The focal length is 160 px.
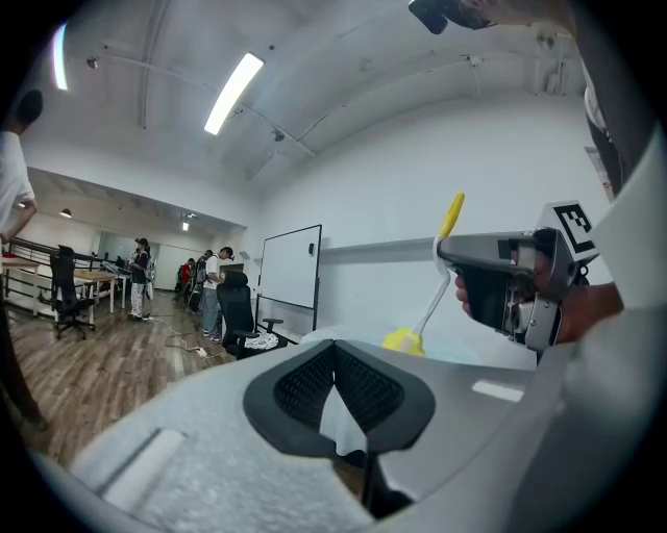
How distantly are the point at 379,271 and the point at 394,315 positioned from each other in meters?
0.474

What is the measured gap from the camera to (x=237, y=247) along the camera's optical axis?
3.810m

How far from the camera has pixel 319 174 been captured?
7.339 feet

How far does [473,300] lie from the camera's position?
143 mm

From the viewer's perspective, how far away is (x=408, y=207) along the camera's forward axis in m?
1.356

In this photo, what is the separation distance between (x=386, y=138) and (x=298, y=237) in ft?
5.514

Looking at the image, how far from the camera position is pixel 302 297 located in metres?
1.776

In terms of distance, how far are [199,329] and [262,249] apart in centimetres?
210.0

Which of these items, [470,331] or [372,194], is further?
[372,194]

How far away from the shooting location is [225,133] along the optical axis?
6.311ft

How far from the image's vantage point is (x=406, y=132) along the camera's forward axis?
1437 mm

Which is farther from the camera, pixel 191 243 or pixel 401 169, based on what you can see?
pixel 191 243

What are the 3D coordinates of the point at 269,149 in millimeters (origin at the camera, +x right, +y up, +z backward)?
(-1171, 2059, -2388)

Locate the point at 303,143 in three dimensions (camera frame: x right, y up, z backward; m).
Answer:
(-0.483, 1.918, -2.154)

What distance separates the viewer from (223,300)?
4.497 feet

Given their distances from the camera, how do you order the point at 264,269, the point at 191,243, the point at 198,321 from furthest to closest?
the point at 191,243 → the point at 198,321 → the point at 264,269

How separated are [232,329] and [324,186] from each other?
6.895ft

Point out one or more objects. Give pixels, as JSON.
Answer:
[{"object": "brush", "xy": [403, 340]}]
